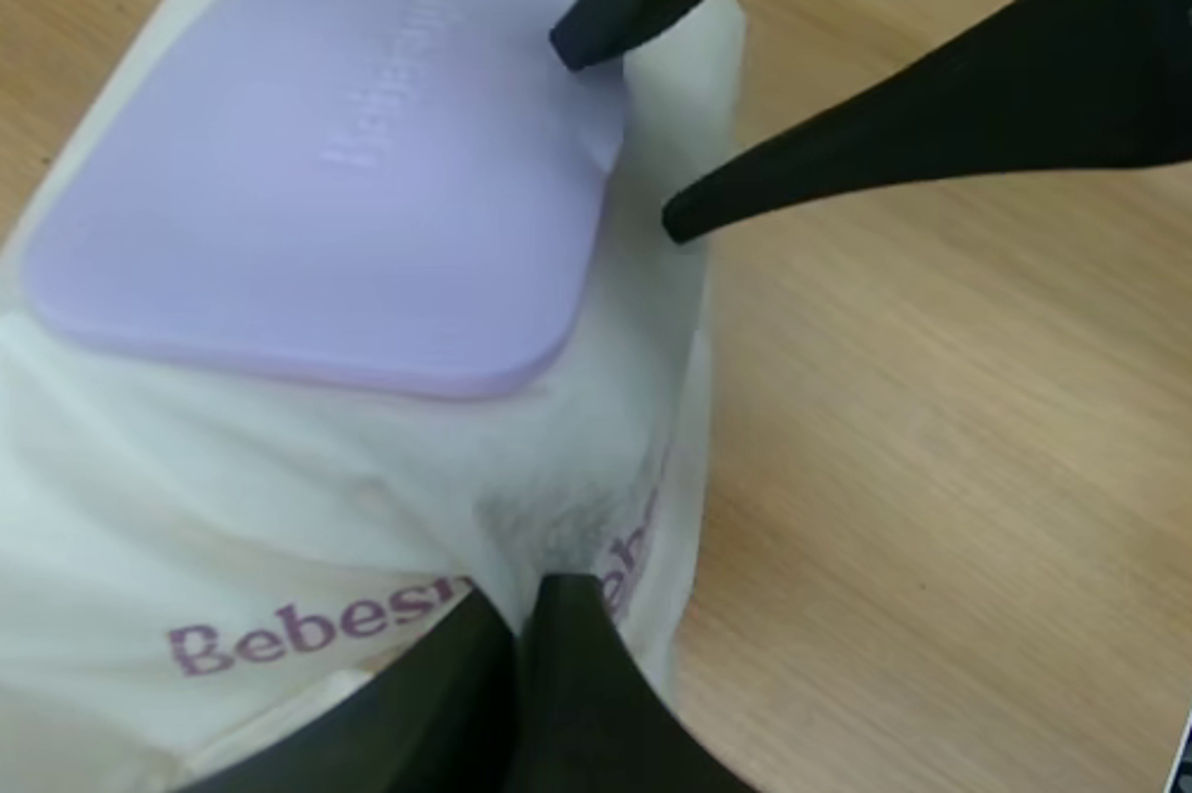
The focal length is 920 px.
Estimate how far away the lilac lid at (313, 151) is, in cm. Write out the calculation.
True size ≈ 7.1 cm
Edge pixels: (111, 123), (602, 193)
Apparent size = √((602 − 111)² + (193 − 123)²) = 496 px
Distance = focal length × true size / apparent size = 920 × 7.1 / 496 = 13.2 cm
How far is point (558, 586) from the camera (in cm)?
11.4
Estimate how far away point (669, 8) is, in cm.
12.2
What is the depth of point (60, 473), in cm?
10.9
